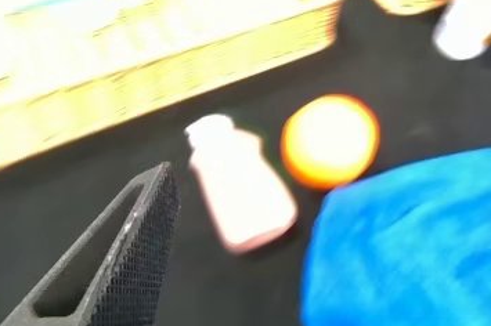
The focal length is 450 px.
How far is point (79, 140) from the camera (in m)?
0.372
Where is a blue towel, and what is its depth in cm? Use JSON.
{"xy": [417, 236], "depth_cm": 33.6}
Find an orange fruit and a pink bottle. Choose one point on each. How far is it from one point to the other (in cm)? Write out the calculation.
Orange fruit: at (331, 130), depth ≈ 35.0 cm
Pink bottle: at (253, 210), depth ≈ 33.4 cm
Offset in the image plane ≈ 8.5 cm
Depth offset = 35.0 - 33.4 = 1.6 cm
Distance = √(offset in the image plane² + depth offset²) = √(8.5² + 1.6²) = 8.6 cm
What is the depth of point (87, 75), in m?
0.326
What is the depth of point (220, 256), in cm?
34.3
